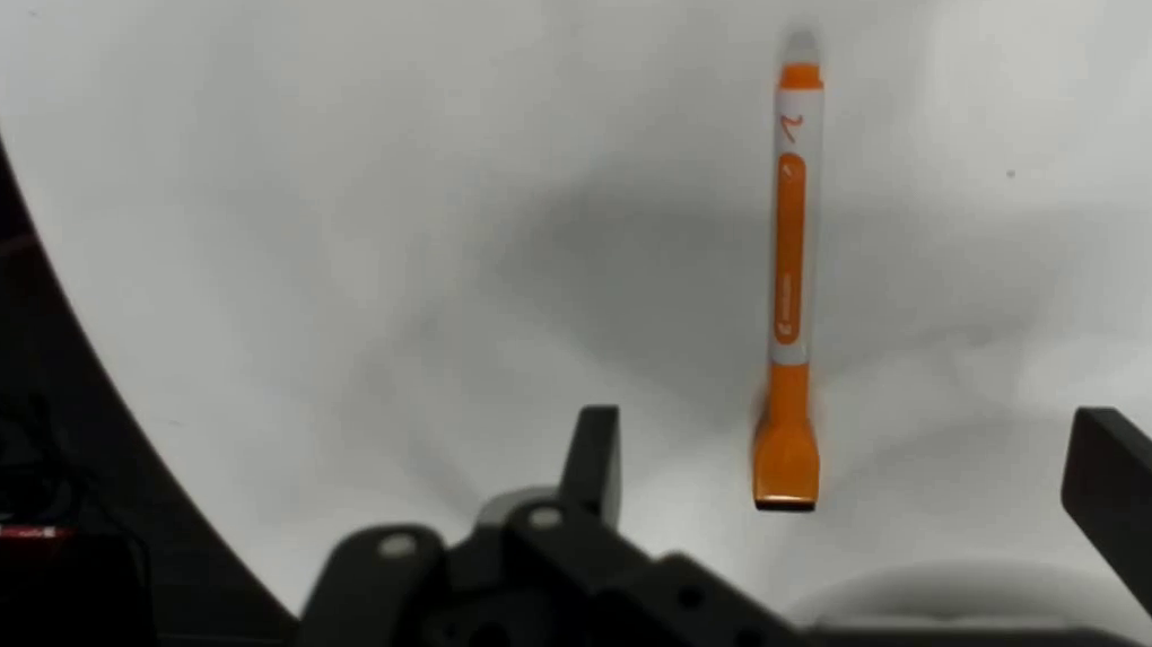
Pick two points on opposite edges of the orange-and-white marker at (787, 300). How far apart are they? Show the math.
True span ≈ 12.9 cm
Endpoints: (785, 511), (790, 33)
Span in the image = √((790 - 785)² + (511 - 33)²) = 478 px
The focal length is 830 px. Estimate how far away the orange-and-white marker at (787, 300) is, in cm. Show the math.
Distance = focal length · true span / span in the image = 830 · 12.9 / 478 = 22.4 cm
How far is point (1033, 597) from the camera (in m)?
0.255
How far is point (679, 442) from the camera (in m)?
0.238
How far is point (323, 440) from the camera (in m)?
0.243
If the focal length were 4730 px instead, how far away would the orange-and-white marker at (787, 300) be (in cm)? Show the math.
Distance = focal length · true span / span in the image = 4730 · 12.9 / 478 = 127.7 cm
